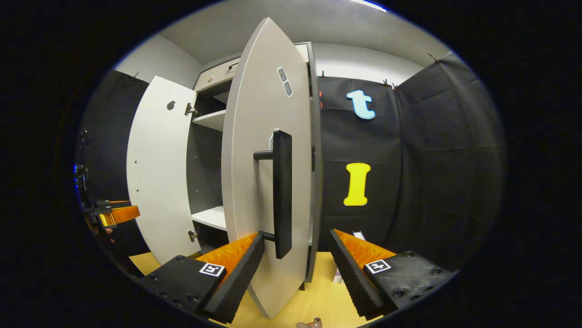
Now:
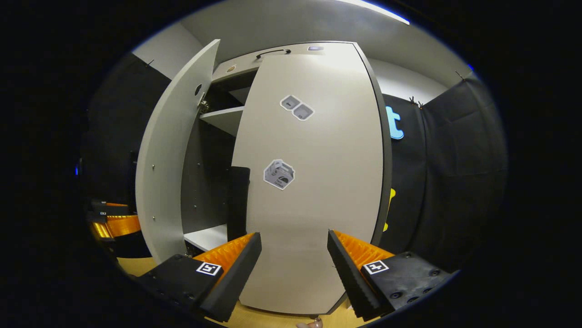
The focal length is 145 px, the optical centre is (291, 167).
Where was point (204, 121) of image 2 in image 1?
[196, 124]
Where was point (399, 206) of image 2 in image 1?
[376, 180]
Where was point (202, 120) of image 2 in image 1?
[194, 123]
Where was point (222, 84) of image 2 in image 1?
[205, 92]
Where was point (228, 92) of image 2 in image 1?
[212, 97]
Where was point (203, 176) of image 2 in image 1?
[201, 167]
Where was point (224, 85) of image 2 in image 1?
[207, 93]
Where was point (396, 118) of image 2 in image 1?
[368, 100]
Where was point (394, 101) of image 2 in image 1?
[367, 84]
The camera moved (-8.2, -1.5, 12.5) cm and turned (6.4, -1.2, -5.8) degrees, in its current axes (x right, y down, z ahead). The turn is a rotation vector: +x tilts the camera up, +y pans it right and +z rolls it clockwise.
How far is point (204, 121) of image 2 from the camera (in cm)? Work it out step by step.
Same point in image 1: (196, 124)
Lens distortion: too large to triangulate
Estimated depth ≈ 40.9 cm
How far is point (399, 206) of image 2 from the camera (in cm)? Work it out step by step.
Same point in image 1: (376, 180)
Lens distortion: too large to triangulate
Estimated depth ≈ 57.4 cm
